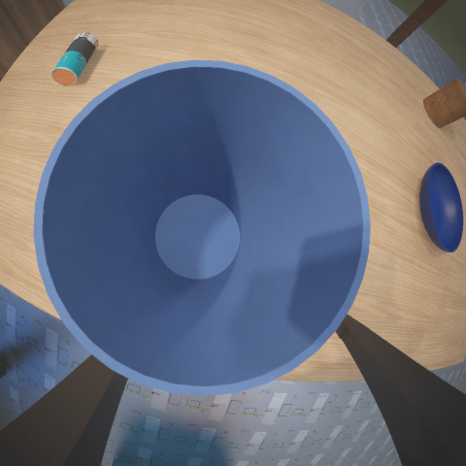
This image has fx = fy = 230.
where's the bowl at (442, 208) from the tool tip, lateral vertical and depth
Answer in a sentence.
It's 10.4 inches right, 2.0 inches up and 3.8 inches forward.
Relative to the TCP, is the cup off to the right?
no
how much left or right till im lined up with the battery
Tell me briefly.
About 5.3 inches left, I think.
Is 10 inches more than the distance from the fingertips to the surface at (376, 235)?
yes
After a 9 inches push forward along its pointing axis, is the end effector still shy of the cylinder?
no
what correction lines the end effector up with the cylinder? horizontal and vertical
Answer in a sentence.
Move the gripper 12.0 inches right and 7.5 inches up.
